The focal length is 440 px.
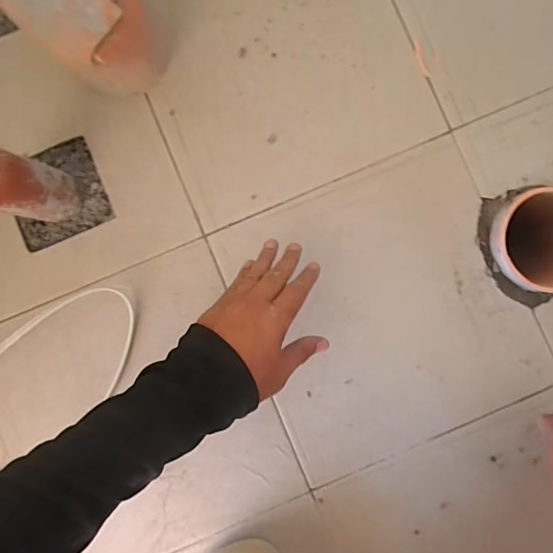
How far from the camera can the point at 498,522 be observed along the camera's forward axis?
475 millimetres

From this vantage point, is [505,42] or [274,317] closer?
[274,317]

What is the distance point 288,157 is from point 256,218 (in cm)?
7.7

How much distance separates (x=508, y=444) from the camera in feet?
1.551

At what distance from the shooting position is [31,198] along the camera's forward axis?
1.402ft

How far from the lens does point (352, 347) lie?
1.598 feet

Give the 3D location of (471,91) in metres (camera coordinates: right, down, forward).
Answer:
(0.219, -0.208, 0.474)

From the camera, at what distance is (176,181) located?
501mm

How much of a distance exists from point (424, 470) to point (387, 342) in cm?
14.0

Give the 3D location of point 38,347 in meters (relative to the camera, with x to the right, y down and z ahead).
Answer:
(-0.244, 0.072, 0.482)

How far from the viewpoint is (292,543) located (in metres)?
0.493

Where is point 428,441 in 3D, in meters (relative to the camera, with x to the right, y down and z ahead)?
(0.164, 0.177, 0.480)

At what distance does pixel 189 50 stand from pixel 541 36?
0.399 metres

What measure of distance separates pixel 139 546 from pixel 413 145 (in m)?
0.524

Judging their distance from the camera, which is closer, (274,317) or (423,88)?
(274,317)

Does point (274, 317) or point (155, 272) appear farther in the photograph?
point (155, 272)

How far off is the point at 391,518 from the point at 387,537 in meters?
0.020

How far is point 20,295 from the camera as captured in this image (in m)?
0.516

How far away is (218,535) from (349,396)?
0.663 feet

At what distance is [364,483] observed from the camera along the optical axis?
19.14 inches

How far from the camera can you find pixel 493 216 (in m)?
0.477
